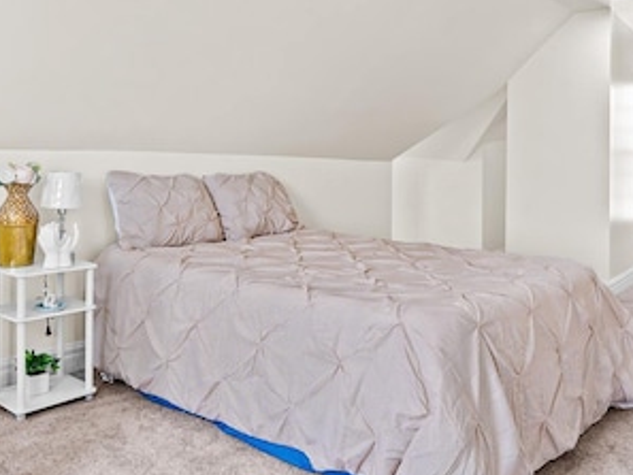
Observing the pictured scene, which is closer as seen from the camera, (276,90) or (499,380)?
(499,380)

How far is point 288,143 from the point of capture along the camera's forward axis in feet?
14.1

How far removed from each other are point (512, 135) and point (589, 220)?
2.71 ft

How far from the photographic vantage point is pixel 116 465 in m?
2.26

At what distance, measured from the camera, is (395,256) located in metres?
3.05

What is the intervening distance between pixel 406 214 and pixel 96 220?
2.90 metres

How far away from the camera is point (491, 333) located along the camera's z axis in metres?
2.03

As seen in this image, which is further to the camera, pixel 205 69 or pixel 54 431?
pixel 205 69

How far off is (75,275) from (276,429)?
141 centimetres

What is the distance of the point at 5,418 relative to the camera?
2.65 m

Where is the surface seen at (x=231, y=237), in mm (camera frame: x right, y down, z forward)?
(-443, -9, 3551)

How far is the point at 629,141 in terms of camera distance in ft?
16.9

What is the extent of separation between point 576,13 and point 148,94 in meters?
3.17

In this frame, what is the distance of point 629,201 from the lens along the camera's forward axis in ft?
17.2

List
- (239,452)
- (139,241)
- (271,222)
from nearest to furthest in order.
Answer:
(239,452) → (139,241) → (271,222)

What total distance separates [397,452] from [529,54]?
378 centimetres

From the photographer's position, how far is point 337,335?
2093mm

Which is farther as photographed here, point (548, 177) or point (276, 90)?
point (548, 177)

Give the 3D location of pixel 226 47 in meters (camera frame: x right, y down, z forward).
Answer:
(-0.42, -0.89, 3.12)

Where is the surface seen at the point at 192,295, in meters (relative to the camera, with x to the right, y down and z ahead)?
(-0.46, 0.21, 2.59)

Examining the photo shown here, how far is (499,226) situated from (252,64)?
3544mm

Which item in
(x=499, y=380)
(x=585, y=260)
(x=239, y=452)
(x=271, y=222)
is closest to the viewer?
(x=499, y=380)

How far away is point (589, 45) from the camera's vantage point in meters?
4.69
